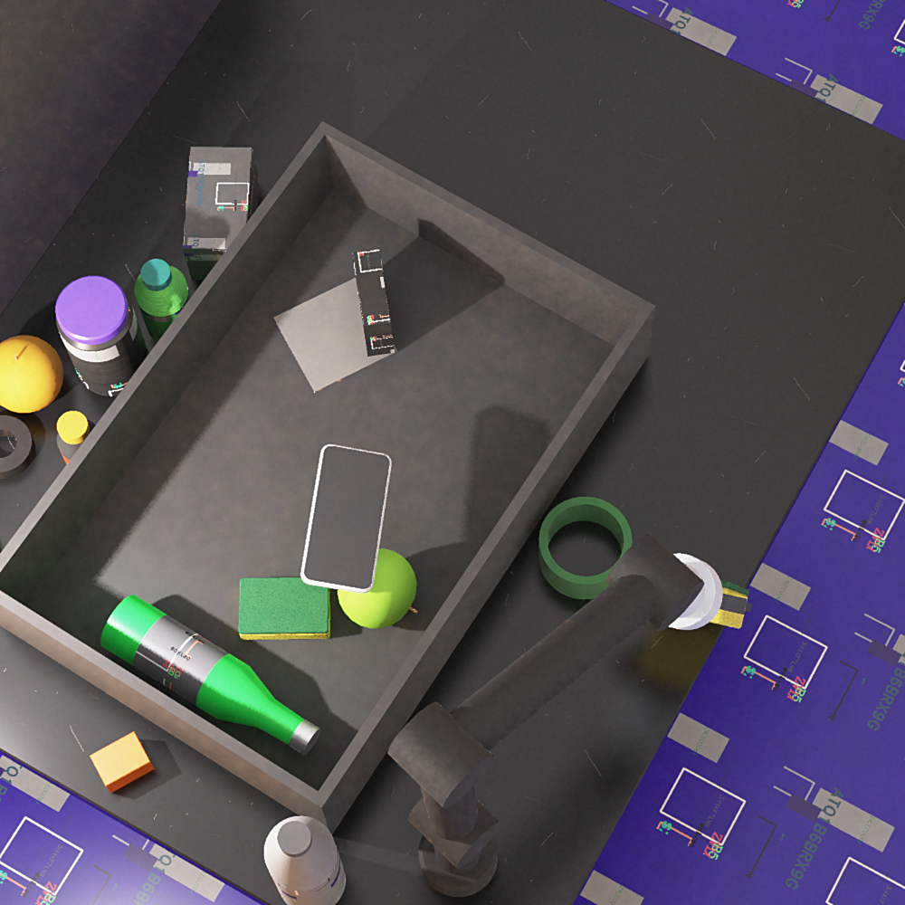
The overall length of the phone works out to 0.5 feet.
A grasp on the phone requires a jaw opening of about 0.2 feet.
The sponge at (x=283, y=609) is roughly 0.2 feet across.
